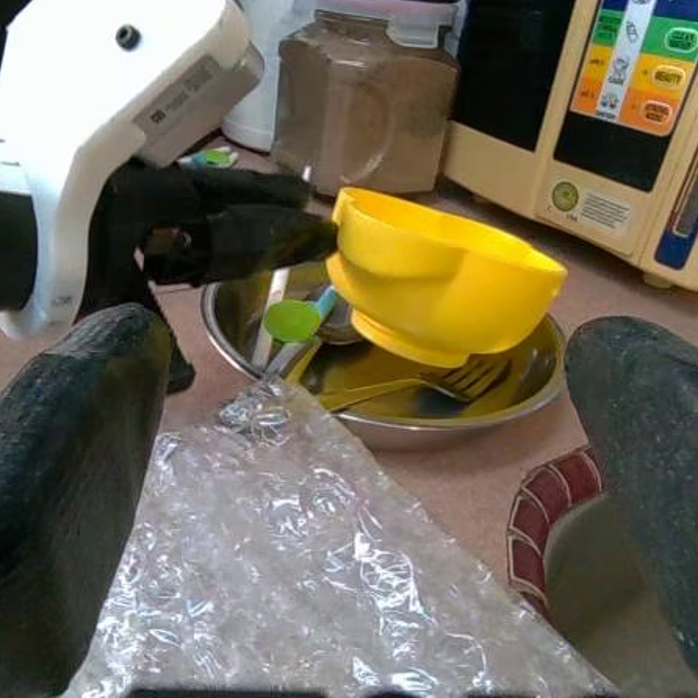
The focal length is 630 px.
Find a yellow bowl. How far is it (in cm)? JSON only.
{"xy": [442, 287], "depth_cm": 23.5}
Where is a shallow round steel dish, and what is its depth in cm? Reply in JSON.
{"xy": [532, 388], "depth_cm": 25.6}
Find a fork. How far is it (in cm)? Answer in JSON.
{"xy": [467, 384], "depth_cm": 27.5}
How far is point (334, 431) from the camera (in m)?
0.189
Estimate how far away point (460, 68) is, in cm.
45.3
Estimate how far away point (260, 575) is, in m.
0.152
